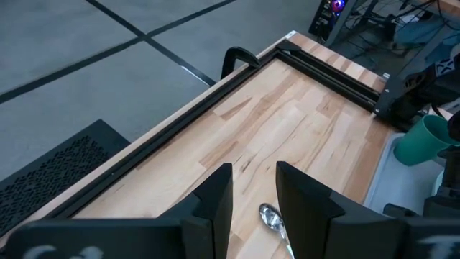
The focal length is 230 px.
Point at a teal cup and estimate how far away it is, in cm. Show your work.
Pixel: (425, 139)
Edges: (415, 124), (431, 158)
Span in pixels = √((431 − 415)² + (158 − 124)²) = 38 px
True span ≈ 7.6 cm
Depth = focal length × true span / span in pixels = 230 × 7.6 / 38 = 46.0 cm
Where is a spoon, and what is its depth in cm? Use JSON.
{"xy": [270, 215], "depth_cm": 39.7}
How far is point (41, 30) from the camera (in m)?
1.905
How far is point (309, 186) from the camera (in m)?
0.078
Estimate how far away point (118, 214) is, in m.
0.365
